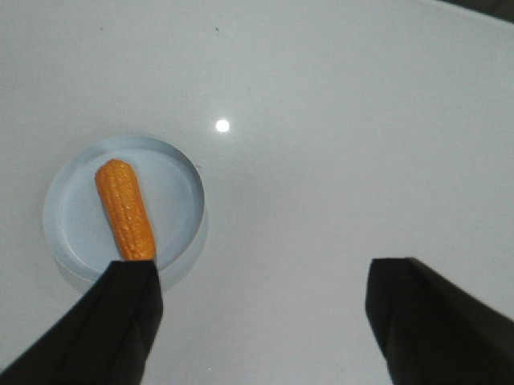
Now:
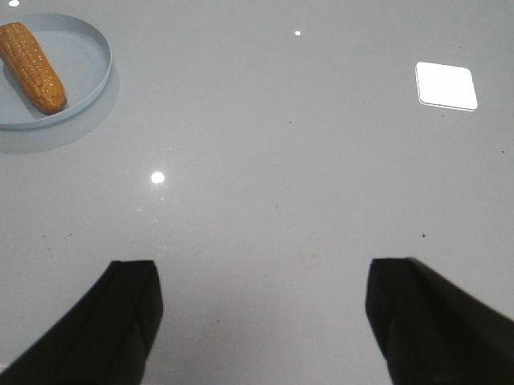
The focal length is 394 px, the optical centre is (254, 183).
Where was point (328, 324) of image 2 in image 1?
out of view
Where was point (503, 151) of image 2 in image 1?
out of view
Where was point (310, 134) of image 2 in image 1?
hidden
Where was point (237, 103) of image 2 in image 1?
[314, 285]
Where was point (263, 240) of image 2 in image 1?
out of view
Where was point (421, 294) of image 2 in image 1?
on the gripper
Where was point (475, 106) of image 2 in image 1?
out of view
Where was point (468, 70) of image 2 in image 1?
out of view
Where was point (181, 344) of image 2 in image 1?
out of view
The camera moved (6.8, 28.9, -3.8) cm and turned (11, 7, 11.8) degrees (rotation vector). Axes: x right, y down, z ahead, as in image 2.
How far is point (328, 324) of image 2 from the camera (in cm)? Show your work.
Same point in image 1: out of view, so can't triangulate
Depth by eye ≈ 34.8 cm
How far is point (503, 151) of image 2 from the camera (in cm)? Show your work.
Same point in image 1: out of view, so can't triangulate
Depth by eye ≈ 46.9 cm
